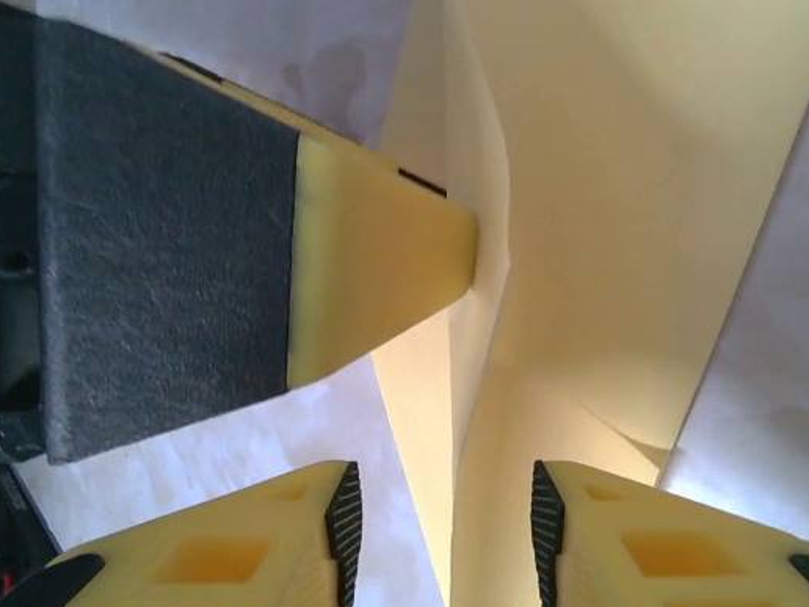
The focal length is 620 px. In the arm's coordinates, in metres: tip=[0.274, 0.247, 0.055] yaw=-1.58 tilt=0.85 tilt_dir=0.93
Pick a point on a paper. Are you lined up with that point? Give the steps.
Paper: at (637, 27)
Spot straight below the gripper: (595, 430)
Gap right in the picture ≈ 0.010 m
Gap up in the picture ≈ 0.080 m
Picture right, in the arm's axes = (cos(yaw), sin(yaw)) = (cos(-1.58), sin(-1.58)) = (-0.009, -1.000)
Picture up, in the arm's axes = (-sin(yaw), cos(yaw)) = (1.000, -0.009)
Move = gap right × picture right + gap up × picture up = 0.010 × (-0.009, -1.000) + 0.080 × (1.000, -0.009) = (0.080, -0.011) m
New position = tip + move = (0.274, 0.247) + (0.080, -0.011) = (0.354, 0.236) m
Distance to move = √(0.080² + (-0.011)²) = 0.081 m
Lined up (within 0.02 m)? 0.081 ≥ 0.02, so no
